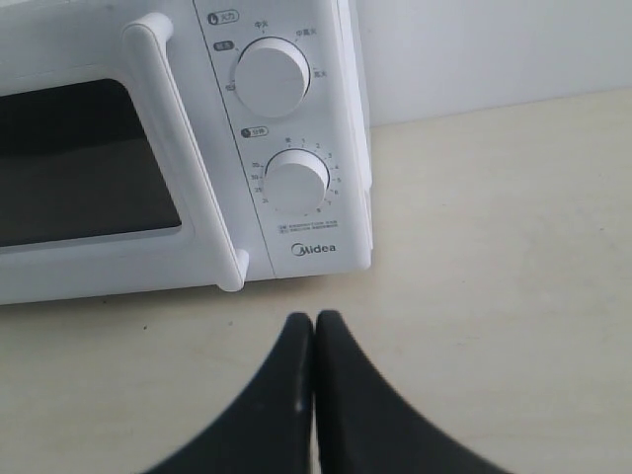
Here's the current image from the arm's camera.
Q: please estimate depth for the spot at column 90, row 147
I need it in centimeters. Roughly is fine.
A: Close to 35 cm.
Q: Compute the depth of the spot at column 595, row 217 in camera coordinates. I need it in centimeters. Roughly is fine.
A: It's roughly 42 cm from the lens.
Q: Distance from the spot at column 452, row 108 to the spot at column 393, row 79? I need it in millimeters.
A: roughly 90 mm
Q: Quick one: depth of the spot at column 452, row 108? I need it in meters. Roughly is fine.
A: I'd say 0.65 m.
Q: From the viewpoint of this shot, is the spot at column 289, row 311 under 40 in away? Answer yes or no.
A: Yes.
